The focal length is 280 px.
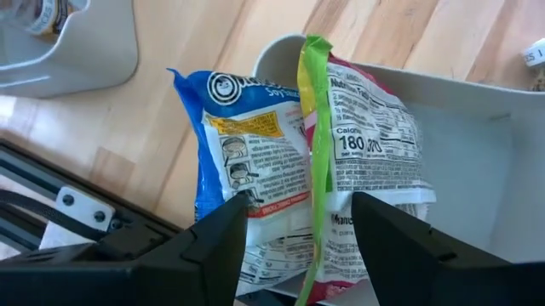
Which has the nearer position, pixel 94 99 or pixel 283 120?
pixel 283 120

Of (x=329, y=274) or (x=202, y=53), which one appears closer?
(x=329, y=274)

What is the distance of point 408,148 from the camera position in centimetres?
14.0

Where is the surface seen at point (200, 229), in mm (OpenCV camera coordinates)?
(-20, 20, 74)

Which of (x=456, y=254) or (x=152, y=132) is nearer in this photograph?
(x=456, y=254)

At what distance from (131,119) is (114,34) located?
0.070 metres

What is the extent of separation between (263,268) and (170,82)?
185 millimetres

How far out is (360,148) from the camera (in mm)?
118

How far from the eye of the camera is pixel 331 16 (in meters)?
0.220

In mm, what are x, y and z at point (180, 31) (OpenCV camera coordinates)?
(-80, -106, 234)

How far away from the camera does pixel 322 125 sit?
0.370 feet

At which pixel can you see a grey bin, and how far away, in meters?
[477,127], 0.209 meters

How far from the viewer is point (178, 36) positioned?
0.770 feet

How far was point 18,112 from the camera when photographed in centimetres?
25.4

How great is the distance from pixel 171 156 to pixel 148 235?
69mm

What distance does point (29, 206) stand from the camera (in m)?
0.208

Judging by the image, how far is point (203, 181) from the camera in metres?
0.110

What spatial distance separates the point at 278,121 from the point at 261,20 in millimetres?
139
